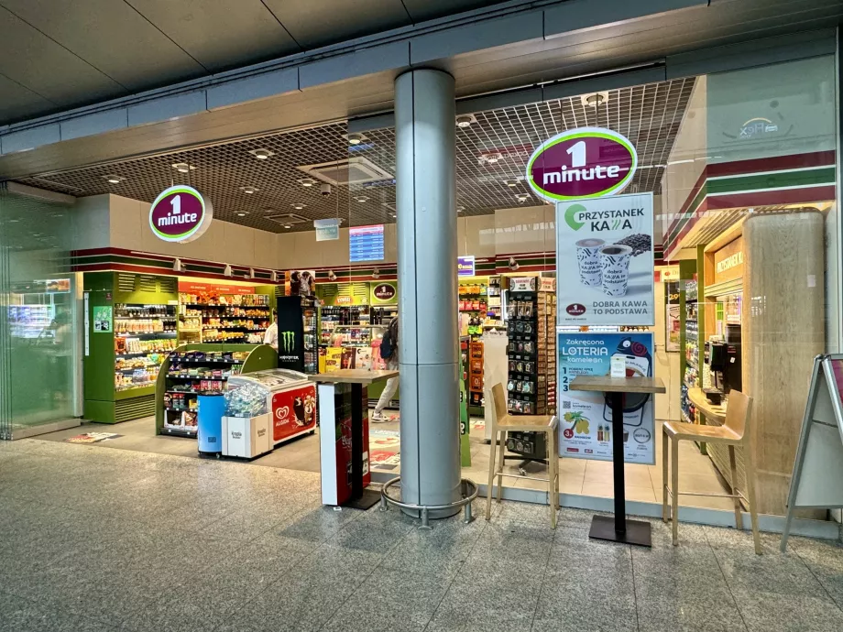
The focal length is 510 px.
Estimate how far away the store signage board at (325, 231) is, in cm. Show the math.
Edge pixels: (313, 226), (339, 226)
True size: about 27.7 cm
Apparent size = 339 - 313 = 26 px
Depth = focal length * true size / apparent size = 510 * 27.7 / 26 = 543.3 cm
